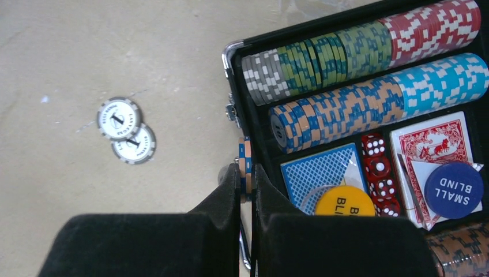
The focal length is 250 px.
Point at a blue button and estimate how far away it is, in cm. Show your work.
Location: (454, 187)
Endpoints: (435, 212), (472, 167)
Size in the image = sqrt((472 - 435)**2 + (212 - 167)**2) = 58 px
True size ~ 4.8 cm
Depth = focal length * true size / size in the image = 250 * 4.8 / 58 = 20.7 cm
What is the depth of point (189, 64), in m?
0.224
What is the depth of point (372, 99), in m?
0.186
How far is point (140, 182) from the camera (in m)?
0.233
